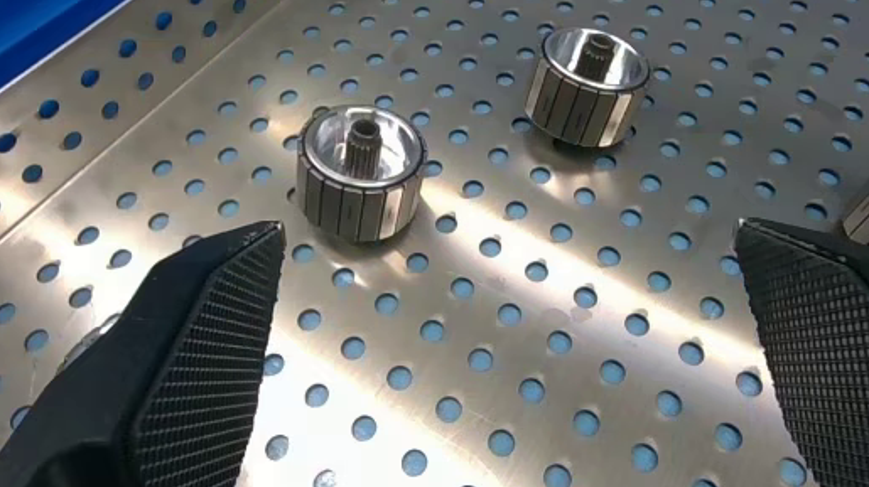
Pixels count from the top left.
### What's the grasp width for the metal roller near column 567, row 81 (centimetres)?
3.4

